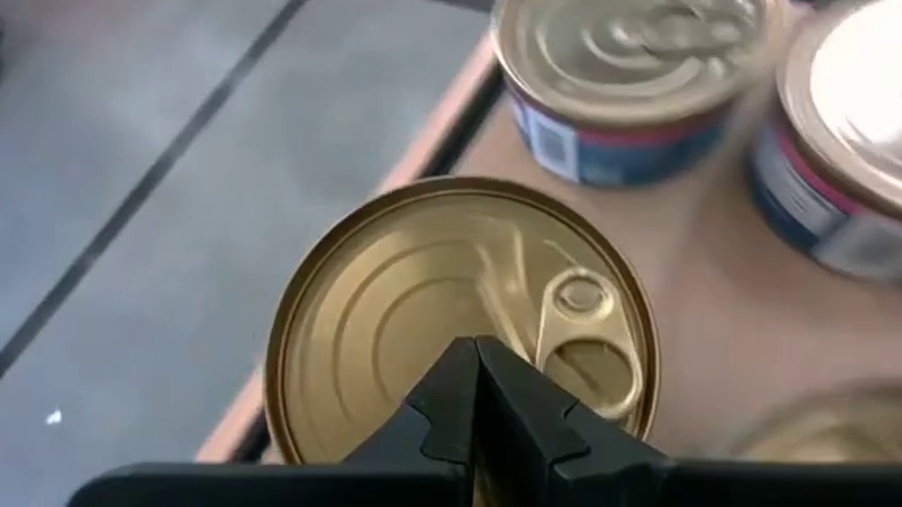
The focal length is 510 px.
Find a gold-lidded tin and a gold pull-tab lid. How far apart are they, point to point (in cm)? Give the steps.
Gold-lidded tin: pixel (463, 255), depth ≈ 12.7 cm
Gold pull-tab lid: pixel (583, 309), depth ≈ 11.4 cm
Gap across the image ≈ 2.9 cm
Depth gap = 12.7 - 11.4 = 1.3 cm
Distance = √(gap across the image² + depth gap²) = √(2.9² + 1.3²) = 3.2 cm
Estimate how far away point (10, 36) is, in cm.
199.3
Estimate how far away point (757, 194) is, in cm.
16.2
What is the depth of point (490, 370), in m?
0.088
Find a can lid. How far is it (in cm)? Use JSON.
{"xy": [855, 74], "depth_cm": 12.4}
